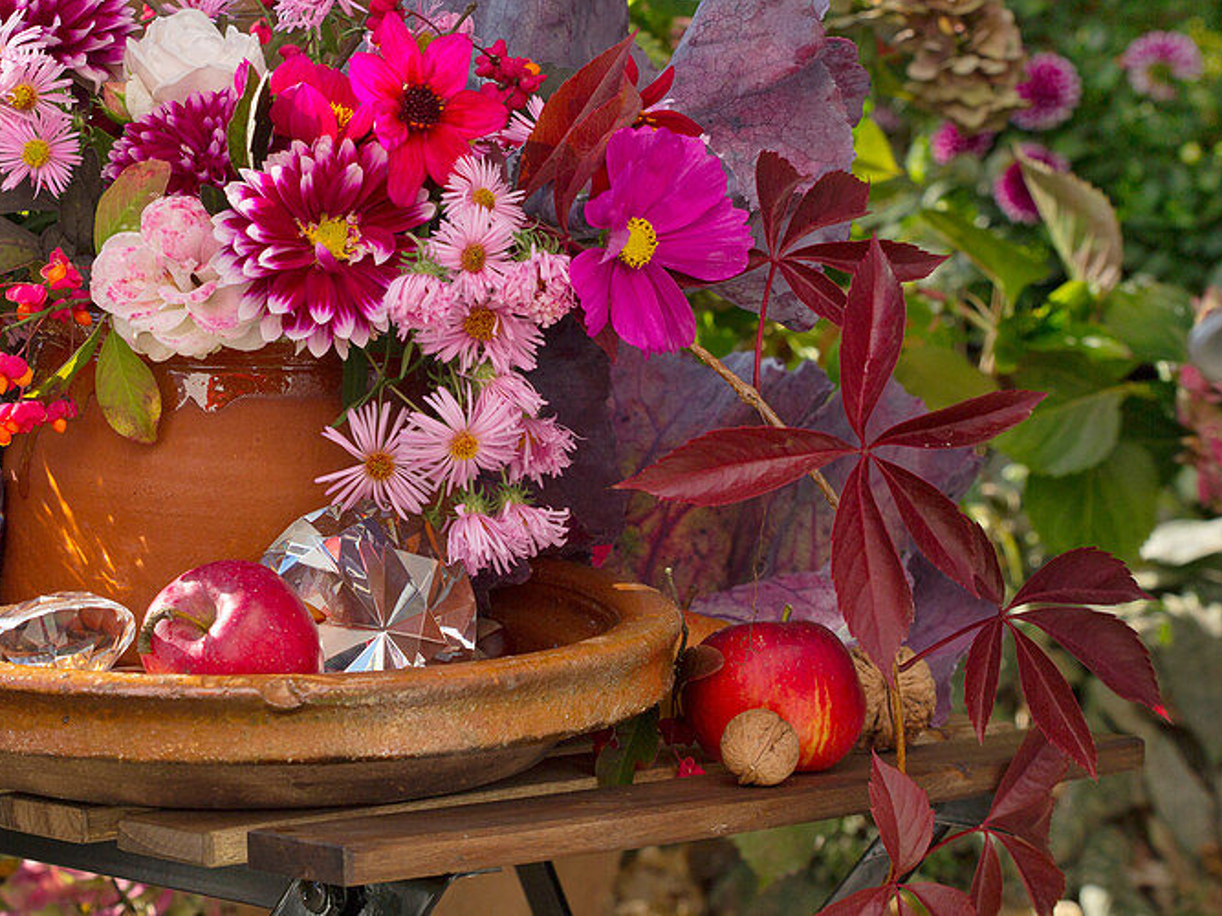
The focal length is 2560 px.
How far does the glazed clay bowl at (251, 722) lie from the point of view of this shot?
Approximately 93.8cm.
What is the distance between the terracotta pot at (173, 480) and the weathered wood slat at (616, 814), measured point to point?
About 23.5cm, straight-line.
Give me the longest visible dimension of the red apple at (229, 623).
close to 6.7cm
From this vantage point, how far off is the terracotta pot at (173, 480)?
Roughly 108.6cm.
